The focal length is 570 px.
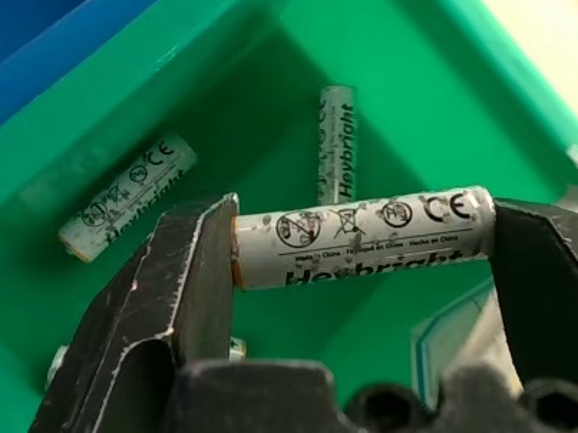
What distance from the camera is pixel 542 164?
0.141m

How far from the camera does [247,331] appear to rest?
0.187 meters

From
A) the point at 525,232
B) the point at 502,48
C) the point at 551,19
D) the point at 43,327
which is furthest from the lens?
the point at 551,19

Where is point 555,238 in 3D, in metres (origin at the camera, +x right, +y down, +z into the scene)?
(0.037, 0.003, 0.077)

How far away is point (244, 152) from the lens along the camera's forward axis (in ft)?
0.615

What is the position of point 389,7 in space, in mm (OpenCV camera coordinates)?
(25, -51, 135)

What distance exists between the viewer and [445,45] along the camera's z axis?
0.440 feet

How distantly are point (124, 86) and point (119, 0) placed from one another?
23 mm

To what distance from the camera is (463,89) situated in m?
0.141

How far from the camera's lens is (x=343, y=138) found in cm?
18.5

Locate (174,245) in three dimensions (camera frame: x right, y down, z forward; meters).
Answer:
(-0.016, 0.004, 0.079)

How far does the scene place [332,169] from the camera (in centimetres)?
18.6

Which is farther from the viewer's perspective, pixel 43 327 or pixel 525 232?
pixel 43 327

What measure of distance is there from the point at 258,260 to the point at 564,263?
50 mm

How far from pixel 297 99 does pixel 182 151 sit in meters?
0.042

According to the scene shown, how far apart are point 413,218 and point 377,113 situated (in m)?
0.088

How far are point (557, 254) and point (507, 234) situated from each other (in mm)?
20

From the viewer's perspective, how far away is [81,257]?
16.9 cm

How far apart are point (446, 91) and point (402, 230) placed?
62mm

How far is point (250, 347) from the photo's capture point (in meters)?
0.186

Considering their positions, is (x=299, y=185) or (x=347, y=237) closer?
(x=347, y=237)

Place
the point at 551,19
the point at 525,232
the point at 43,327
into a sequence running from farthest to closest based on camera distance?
the point at 551,19
the point at 43,327
the point at 525,232

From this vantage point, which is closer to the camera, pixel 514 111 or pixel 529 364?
pixel 529 364
